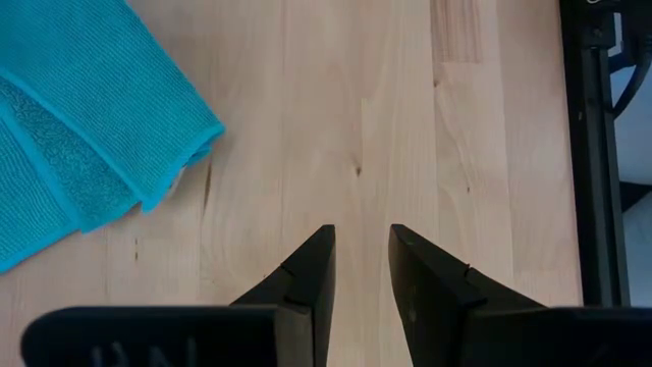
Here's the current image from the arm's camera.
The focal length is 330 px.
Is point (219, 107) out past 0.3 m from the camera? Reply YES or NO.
NO
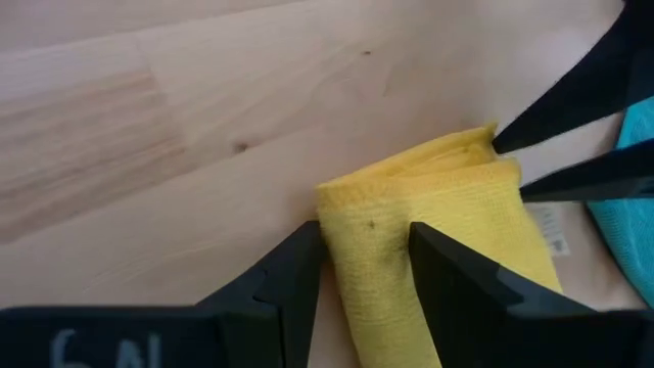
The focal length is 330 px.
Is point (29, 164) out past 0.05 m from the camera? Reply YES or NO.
YES
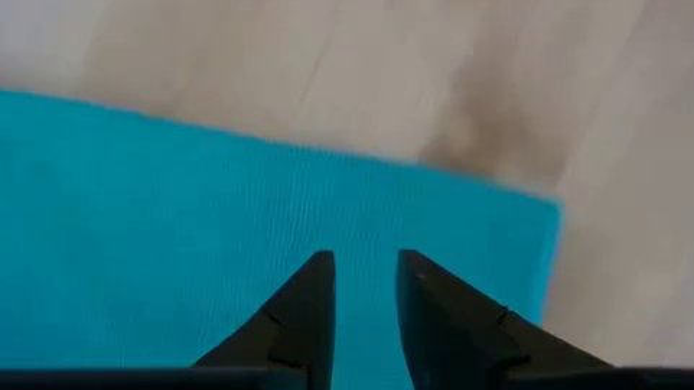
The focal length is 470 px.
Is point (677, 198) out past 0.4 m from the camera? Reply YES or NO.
NO
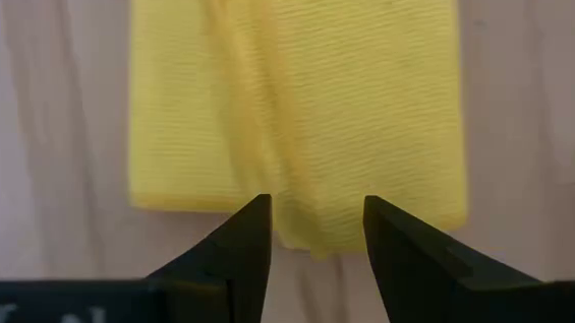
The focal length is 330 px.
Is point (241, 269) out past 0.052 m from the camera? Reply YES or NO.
YES
